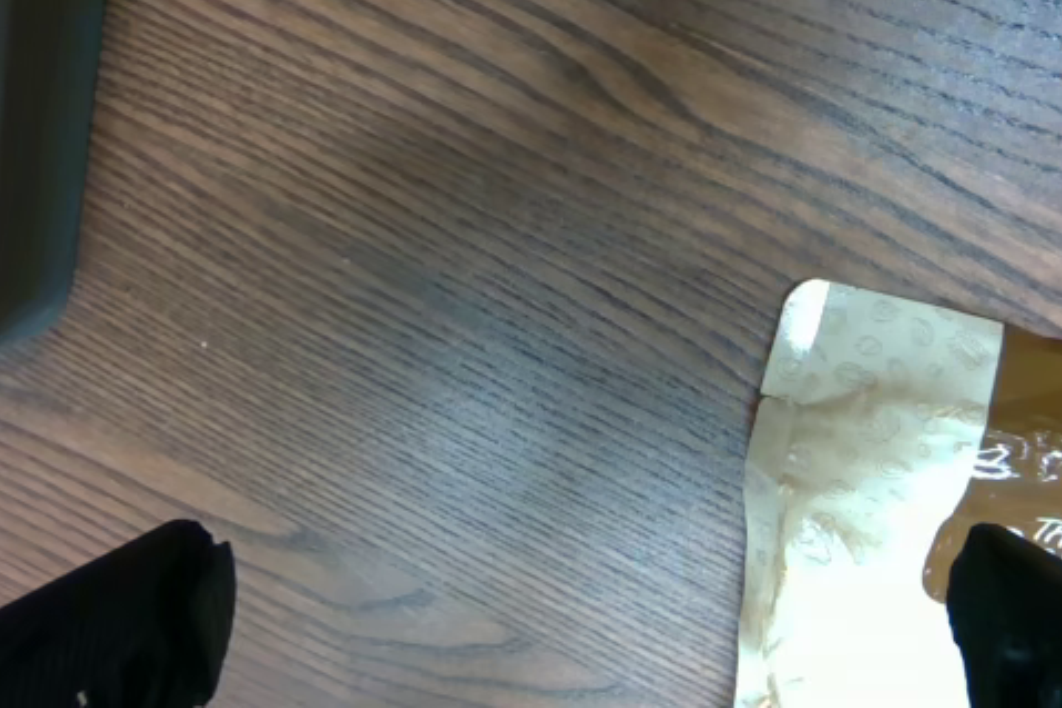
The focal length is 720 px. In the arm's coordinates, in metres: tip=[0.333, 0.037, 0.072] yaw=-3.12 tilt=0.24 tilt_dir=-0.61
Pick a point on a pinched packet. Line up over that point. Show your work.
Pinched packet: at (945, 422)
Spot straight below the gripper: (625, 351)
Error right in the picture ~ 0.072 m
Error up in the picture ~ -0.011 m
Picture right, in the arm's axes = (cos(yaw), sin(yaw)) = (cos(-3.12), sin(-3.12)) = (-1.000, -0.022)
Picture up, in the arm's axes = (-sin(yaw), cos(yaw)) = (0.022, -1.000)
Move = error right * picture right + error up * picture up = 0.072 * (-1.000, -0.022) + (-0.011) * (0.022, -1.000) = (-0.072, 0.009) m
Goal = tip + move = (0.333, 0.037) + (-0.072, 0.009) = (0.261, 0.046) m
Length of the move = sqrt((-0.072)**2 + 0.009**2) = 0.073 m
Lined up before moving (within 0.02 m)? 0.073 >= 0.02, so no
